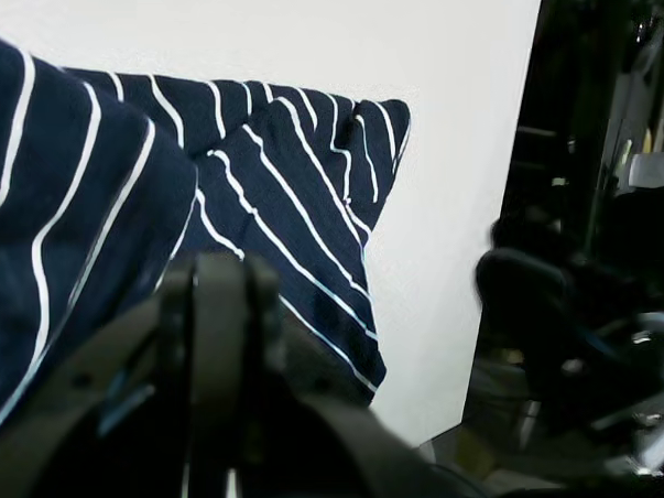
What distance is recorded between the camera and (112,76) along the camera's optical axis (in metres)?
0.217

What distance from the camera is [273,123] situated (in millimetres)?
288

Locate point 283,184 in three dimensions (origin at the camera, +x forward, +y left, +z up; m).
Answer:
(0.299, 0.025, 0.031)

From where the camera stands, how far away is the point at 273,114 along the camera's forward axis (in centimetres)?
28.8

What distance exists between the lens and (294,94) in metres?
0.303

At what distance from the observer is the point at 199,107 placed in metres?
0.250

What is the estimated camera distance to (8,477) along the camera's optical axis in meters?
0.059

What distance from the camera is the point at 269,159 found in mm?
289

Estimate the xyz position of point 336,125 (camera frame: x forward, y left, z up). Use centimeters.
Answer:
(33.8, 0.0, 6.6)

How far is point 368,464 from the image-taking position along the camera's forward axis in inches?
2.77

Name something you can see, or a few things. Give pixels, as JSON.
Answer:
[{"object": "plain white tabletop", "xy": [273, 8]}]
